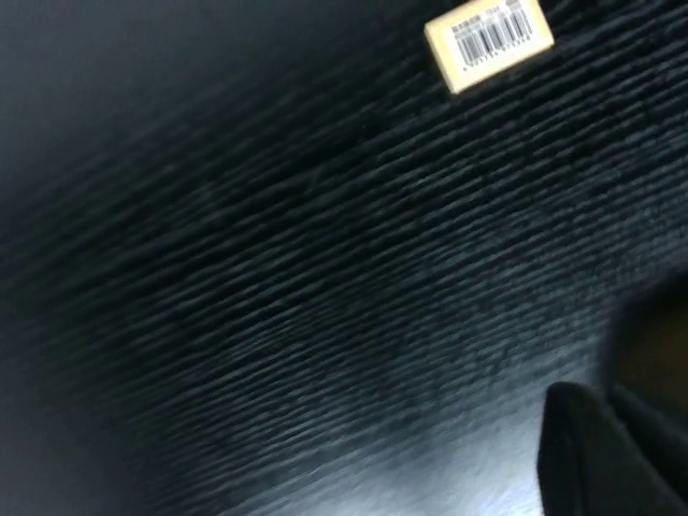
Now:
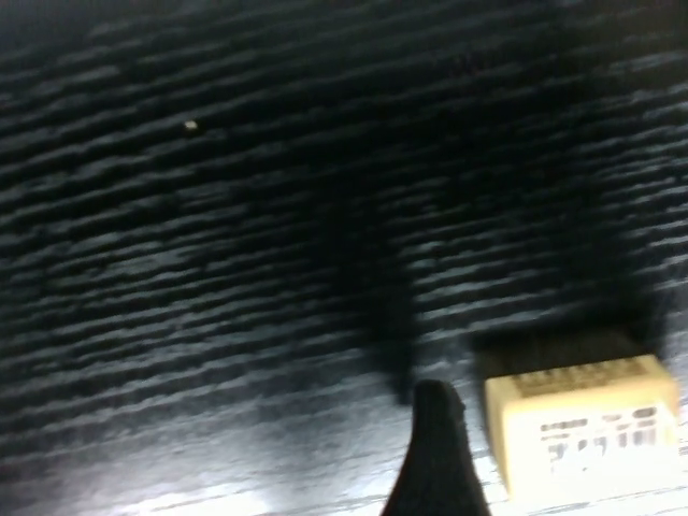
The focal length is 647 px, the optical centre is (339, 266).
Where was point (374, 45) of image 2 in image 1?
out of view
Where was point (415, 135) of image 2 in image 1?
out of view
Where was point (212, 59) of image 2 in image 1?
out of view
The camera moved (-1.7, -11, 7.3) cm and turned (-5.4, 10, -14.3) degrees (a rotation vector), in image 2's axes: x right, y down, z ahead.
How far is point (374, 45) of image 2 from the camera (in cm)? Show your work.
Same point in image 1: out of view, so can't triangulate
Depth by eye ≈ 12.4 cm
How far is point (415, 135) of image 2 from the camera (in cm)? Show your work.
Same point in image 1: out of view, so can't triangulate
Depth by eye ≈ 12.6 cm
